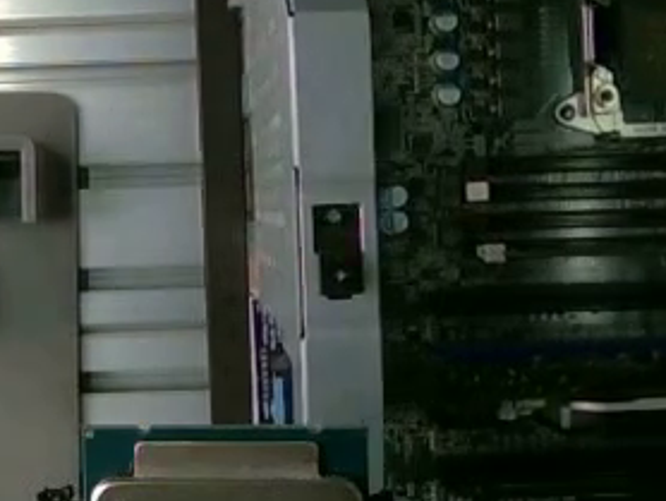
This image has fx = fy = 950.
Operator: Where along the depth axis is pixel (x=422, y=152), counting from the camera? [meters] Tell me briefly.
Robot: 0.355 m from the camera.
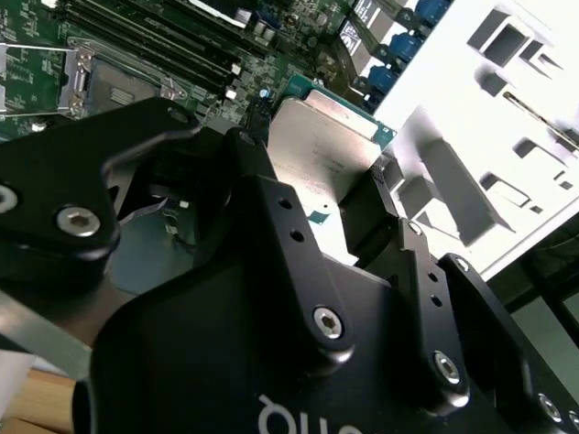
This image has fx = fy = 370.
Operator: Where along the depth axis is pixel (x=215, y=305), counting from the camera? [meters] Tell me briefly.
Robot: 0.069 m from the camera.
